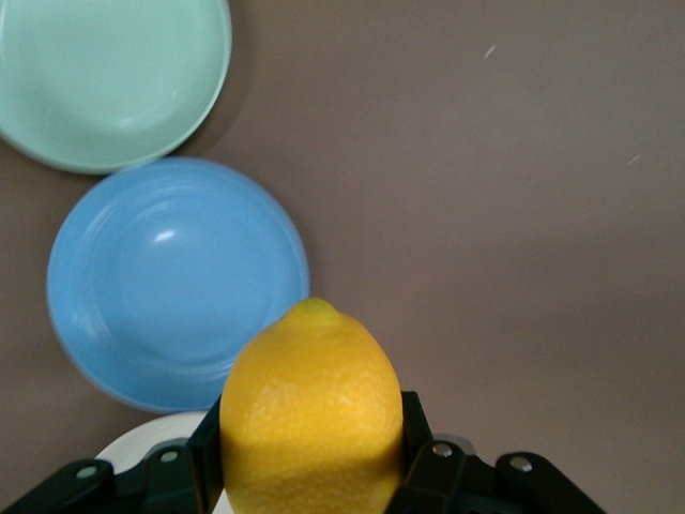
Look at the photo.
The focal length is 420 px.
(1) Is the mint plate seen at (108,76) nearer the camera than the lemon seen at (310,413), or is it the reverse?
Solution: The lemon.
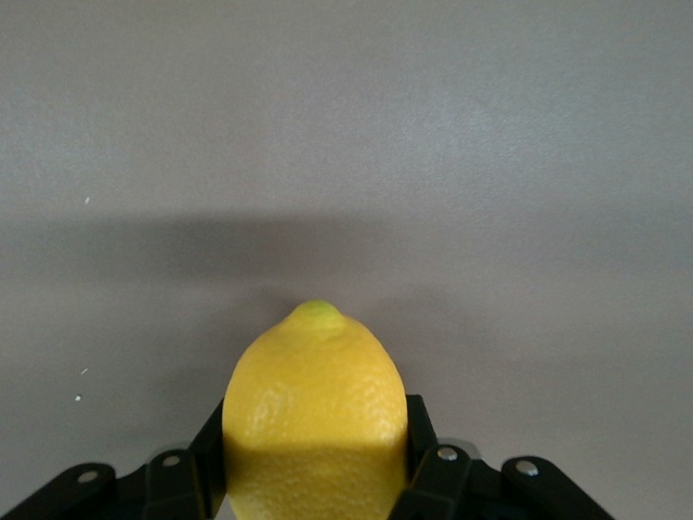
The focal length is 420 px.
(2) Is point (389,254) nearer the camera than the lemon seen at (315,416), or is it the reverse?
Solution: The lemon seen at (315,416).
